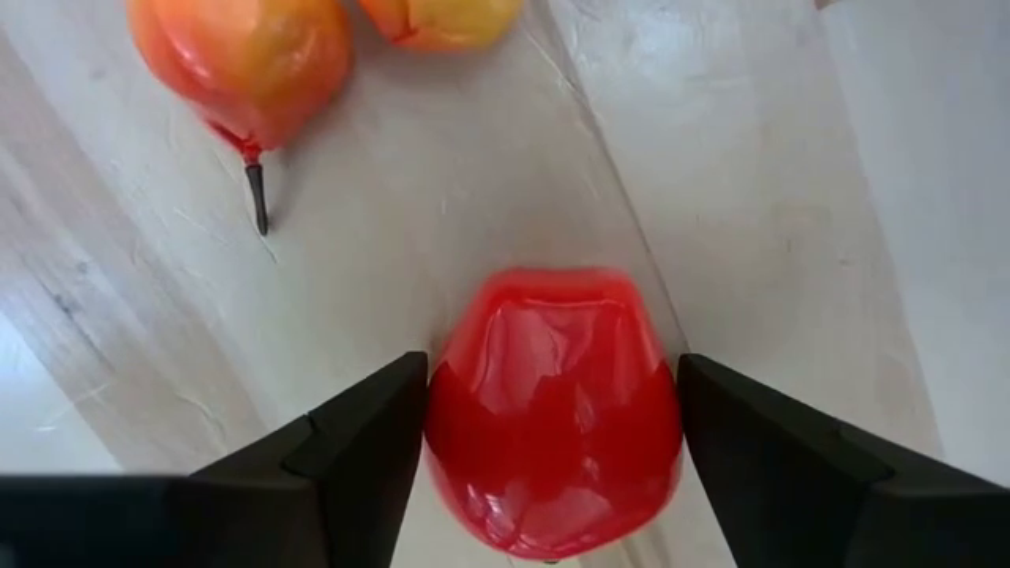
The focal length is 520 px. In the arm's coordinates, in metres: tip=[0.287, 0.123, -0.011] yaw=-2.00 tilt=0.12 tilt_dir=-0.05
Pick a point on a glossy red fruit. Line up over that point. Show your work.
Glossy red fruit: pixel (553, 428)
Where the gripper would land: (556, 375)
Gap right in the image ≈ -0.001 m
Gap up in the image ≈ -0.002 m
Image right, in the arm's axes = (cos(yaw), sin(yaw)) = (cos(-2.00), sin(-2.00)) = (-0.416, -0.909)
Image up, in the arm's axes = (-sin(yaw), cos(yaw)) = (0.909, -0.416)
Move = gap right * image right + gap up * image up = -0.001 * (-0.416, -0.909) + (-0.002) * (0.909, -0.416) = (-0.001, 0.002) m
Target = tip + move = (0.287, 0.123) + (-0.001, 0.002) = (0.286, 0.125) m
Distance to move = sqrt((-0.001)^2 + 0.002^2) = 0.002 m
Lined up before the move (within 0.02 m)? 0.002 < 0.02, so yes
